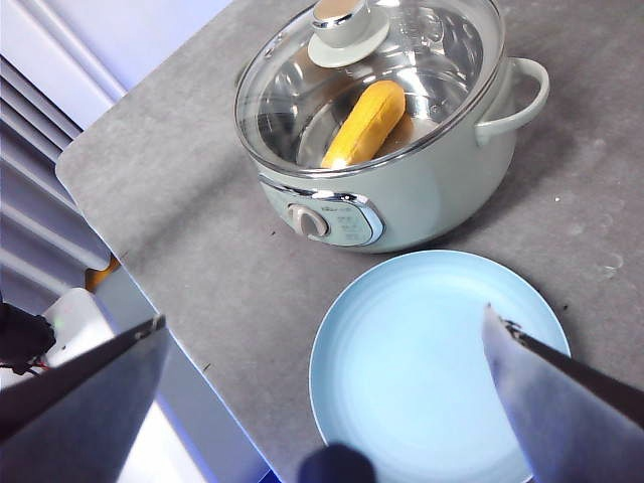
The distance between the lens and the corn at pixel (x=364, y=123) is 42.9 centimeters.
The distance from the camera to the spot at (x=67, y=163) exceeds that to the spot at (x=624, y=252) by 37.3 centimeters.
Looking through the camera, the spot at (x=26, y=464) is about 7.5 centimeters away.
The range from the camera to the spot at (x=115, y=208) is 63.4 centimeters.
